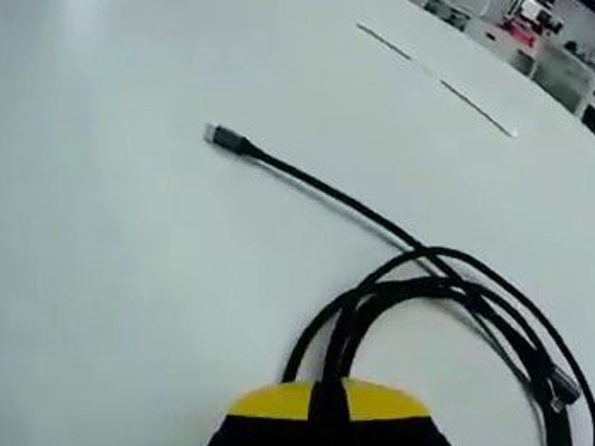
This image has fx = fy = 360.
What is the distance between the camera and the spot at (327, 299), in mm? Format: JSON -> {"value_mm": 157}
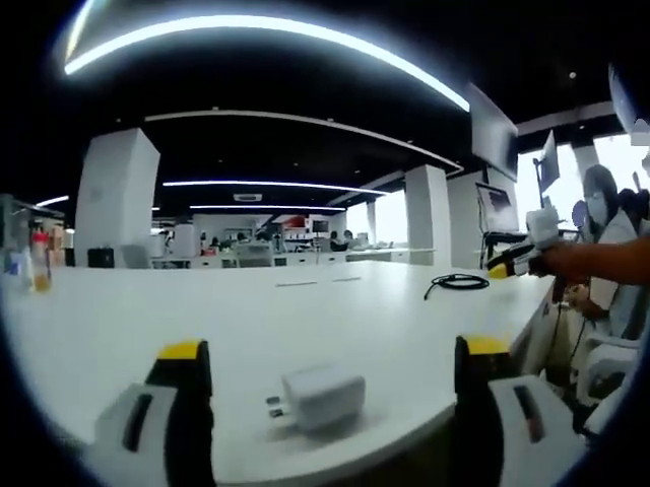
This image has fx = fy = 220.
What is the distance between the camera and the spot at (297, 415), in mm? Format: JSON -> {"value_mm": 92}
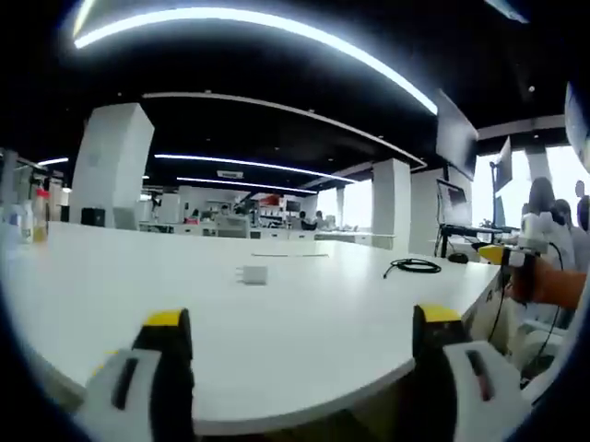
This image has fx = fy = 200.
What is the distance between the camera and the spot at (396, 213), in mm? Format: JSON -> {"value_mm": 4167}
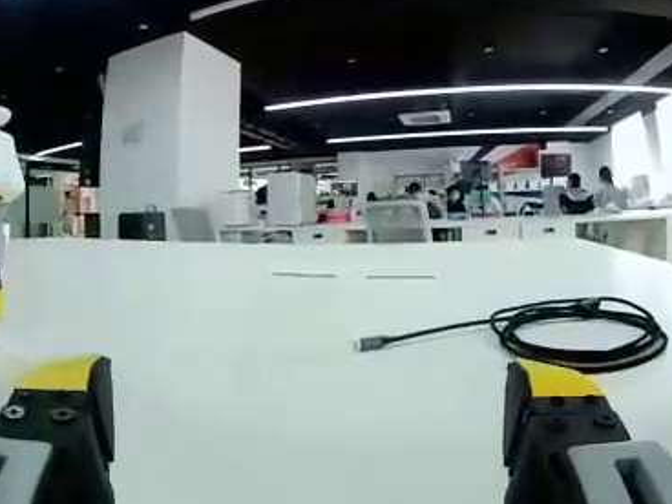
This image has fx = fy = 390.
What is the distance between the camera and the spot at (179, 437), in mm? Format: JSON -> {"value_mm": 181}
